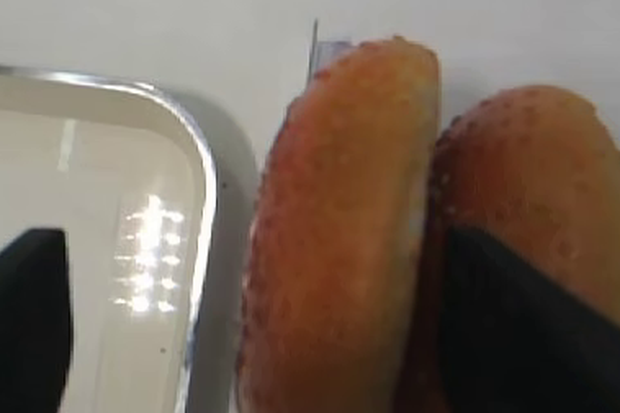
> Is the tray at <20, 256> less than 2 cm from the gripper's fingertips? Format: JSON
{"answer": false}
